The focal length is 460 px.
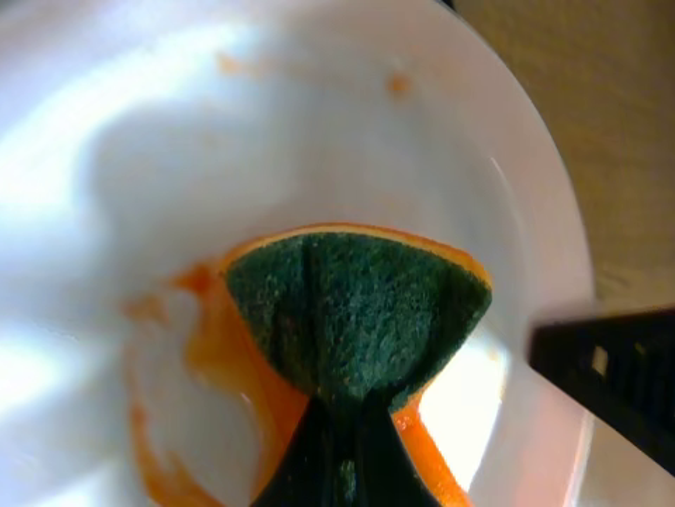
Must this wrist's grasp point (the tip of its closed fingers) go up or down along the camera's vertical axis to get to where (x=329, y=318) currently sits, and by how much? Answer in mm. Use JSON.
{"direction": "up", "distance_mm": 21}

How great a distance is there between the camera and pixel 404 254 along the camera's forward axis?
0.308ft

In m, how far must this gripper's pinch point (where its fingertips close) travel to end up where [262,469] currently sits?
0.035

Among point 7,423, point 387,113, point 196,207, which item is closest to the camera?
point 7,423

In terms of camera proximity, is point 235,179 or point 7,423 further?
point 235,179

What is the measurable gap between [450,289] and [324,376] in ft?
0.103

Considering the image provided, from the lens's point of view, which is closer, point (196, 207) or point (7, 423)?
point (7, 423)

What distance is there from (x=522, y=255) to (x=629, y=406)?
0.189ft

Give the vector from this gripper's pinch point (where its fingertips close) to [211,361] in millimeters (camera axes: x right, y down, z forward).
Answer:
(-32, -8, 15)

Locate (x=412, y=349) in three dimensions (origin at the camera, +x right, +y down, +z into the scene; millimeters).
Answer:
(15, 19, 91)

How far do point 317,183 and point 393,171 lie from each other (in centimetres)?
2.6

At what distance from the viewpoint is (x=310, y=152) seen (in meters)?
0.126

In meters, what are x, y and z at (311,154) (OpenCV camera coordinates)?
(-0.007, -0.027, 0.127)

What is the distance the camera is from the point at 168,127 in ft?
0.349

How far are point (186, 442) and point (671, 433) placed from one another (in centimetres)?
13.1

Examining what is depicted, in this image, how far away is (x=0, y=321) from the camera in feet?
0.285

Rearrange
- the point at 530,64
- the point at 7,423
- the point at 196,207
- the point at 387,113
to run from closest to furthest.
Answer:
the point at 7,423 → the point at 196,207 → the point at 387,113 → the point at 530,64

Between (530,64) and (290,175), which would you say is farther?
(530,64)

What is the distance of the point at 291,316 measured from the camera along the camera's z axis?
0.302ft

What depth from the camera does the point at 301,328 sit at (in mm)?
91

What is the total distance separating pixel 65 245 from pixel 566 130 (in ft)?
0.845

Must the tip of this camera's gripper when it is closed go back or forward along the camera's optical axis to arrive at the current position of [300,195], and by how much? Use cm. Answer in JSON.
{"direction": "forward", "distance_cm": 3.0}

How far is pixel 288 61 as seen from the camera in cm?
12.0

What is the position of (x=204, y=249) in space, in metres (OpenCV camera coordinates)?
(-0.032, -0.001, 0.111)

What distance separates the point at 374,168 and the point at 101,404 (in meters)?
0.092

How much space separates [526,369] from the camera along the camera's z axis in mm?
163

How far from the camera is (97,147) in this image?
0.098 meters
